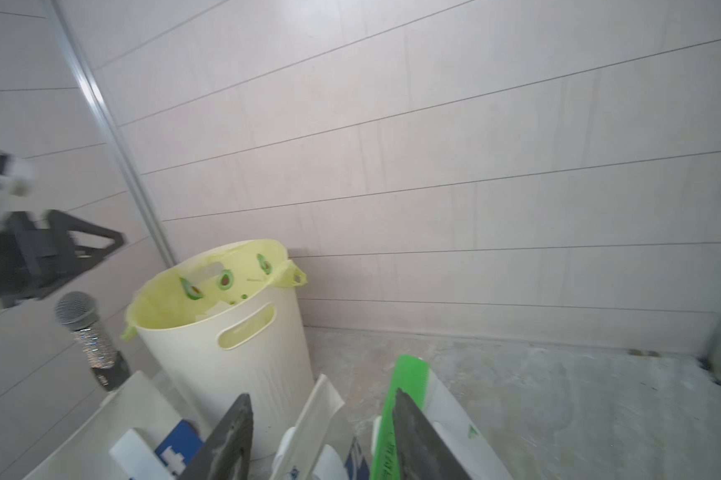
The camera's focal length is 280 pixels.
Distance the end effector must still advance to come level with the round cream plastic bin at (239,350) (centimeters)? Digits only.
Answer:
22.8
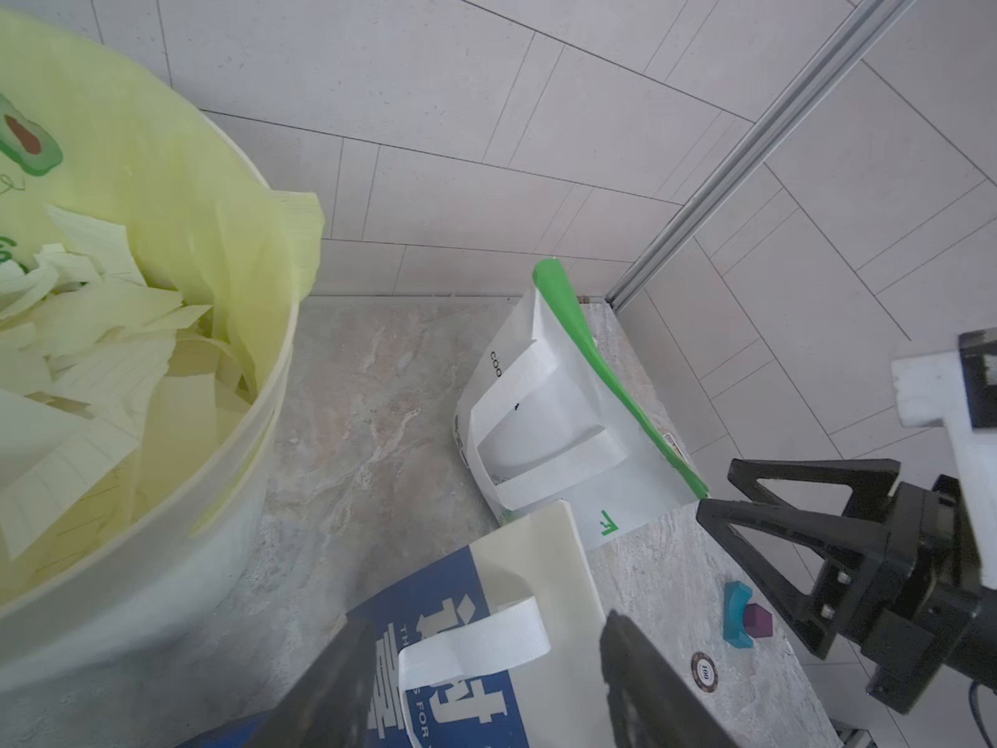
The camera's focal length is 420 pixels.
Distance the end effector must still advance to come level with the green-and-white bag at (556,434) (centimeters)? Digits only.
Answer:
23.3
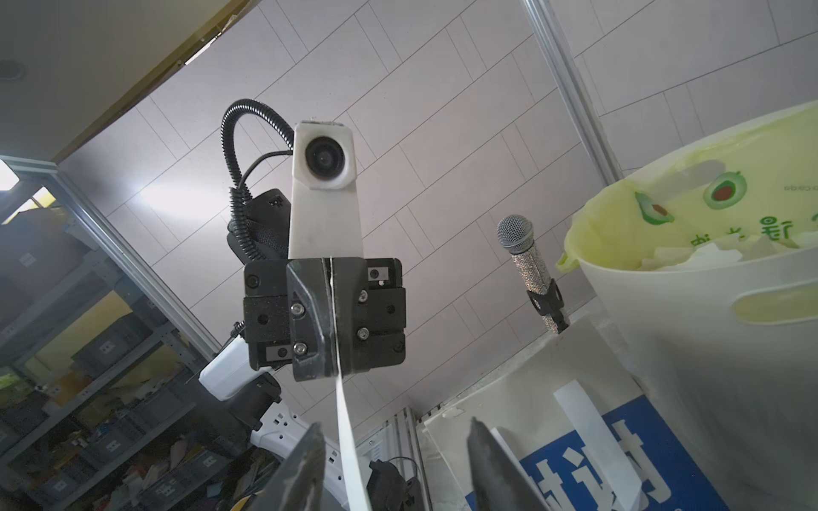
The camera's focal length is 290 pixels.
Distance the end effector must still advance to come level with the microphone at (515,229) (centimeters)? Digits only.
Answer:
33.3
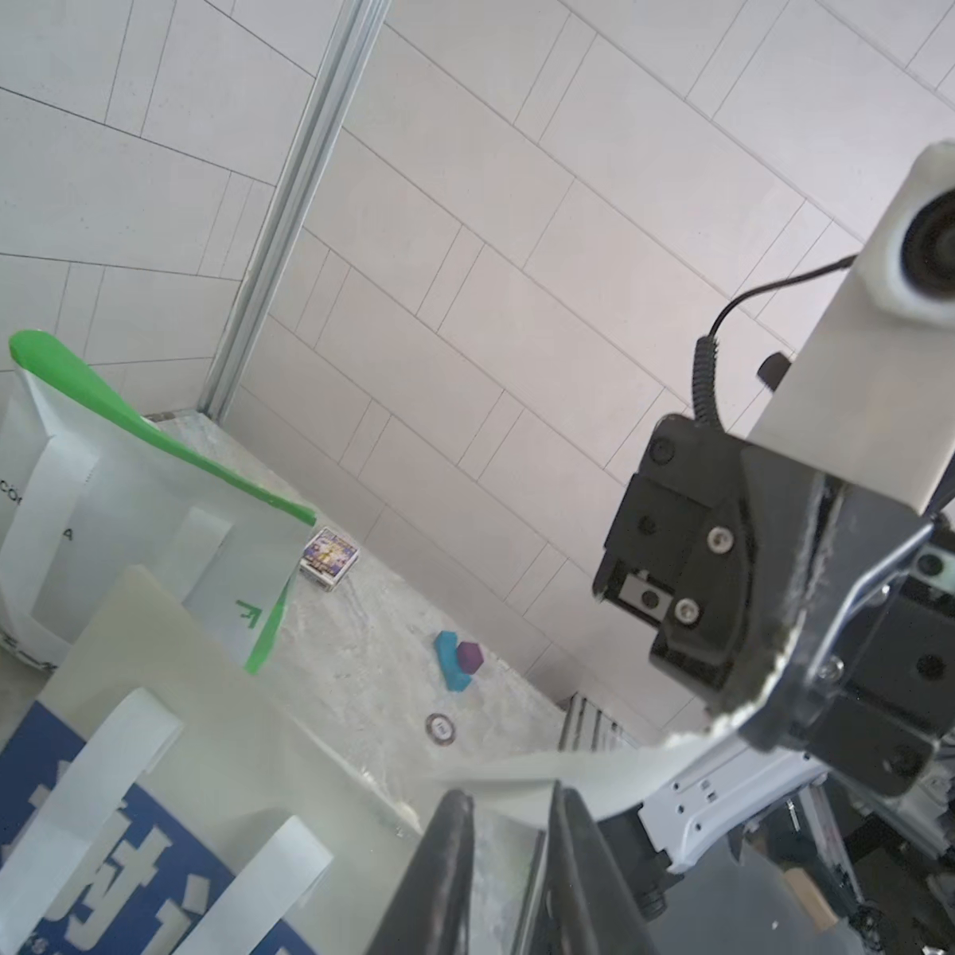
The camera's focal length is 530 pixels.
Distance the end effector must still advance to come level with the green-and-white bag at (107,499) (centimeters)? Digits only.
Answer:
24.0
